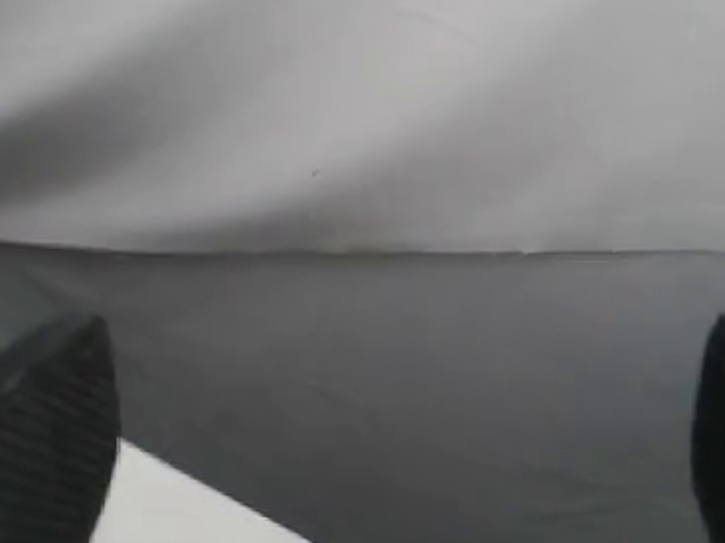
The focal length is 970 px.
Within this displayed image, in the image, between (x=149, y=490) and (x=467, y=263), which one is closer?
(x=149, y=490)

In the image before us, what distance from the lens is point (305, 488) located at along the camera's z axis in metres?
0.98

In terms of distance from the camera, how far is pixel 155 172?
857mm

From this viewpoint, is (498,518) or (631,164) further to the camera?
(498,518)

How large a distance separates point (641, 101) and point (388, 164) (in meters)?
0.20

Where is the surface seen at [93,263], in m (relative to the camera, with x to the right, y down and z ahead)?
(-0.258, -0.009, 0.952)

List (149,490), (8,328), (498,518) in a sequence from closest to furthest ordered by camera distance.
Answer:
(149,490)
(498,518)
(8,328)

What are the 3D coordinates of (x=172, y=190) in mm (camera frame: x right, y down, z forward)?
(-166, -71, 857)

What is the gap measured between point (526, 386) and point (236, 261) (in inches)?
10.83

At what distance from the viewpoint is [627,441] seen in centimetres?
80.5

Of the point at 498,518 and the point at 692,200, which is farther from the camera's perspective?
the point at 498,518

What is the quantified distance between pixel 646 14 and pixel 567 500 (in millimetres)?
435

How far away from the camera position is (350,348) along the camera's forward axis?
0.88 meters

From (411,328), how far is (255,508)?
1.004 ft

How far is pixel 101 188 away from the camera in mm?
895

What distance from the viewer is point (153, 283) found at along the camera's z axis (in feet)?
3.06

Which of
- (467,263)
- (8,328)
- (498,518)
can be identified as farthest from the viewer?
(8,328)

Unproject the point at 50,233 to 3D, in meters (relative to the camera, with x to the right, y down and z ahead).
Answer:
(-0.300, -0.037, 0.953)

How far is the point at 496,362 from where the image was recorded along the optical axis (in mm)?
819

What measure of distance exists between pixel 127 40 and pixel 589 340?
1.444 ft

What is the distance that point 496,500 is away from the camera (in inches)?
35.05

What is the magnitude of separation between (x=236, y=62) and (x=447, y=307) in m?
0.26

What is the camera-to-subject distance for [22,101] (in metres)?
0.86
